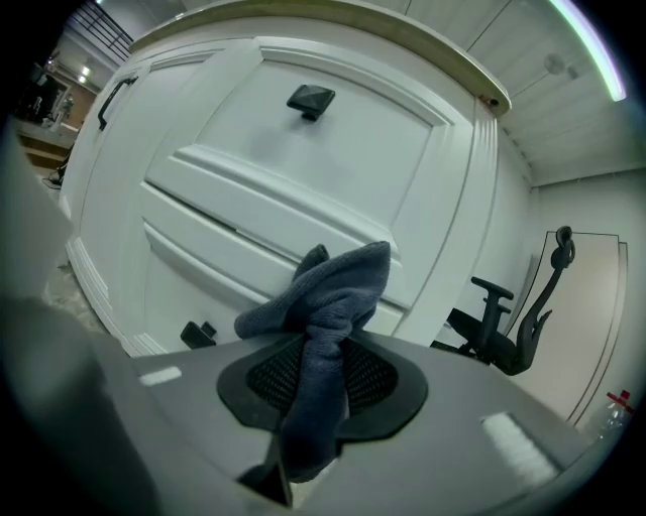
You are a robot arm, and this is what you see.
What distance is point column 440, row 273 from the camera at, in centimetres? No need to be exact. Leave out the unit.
11

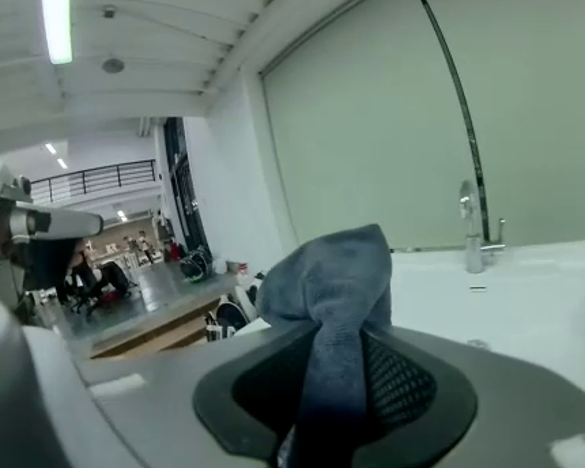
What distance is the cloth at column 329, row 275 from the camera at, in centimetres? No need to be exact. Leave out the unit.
10

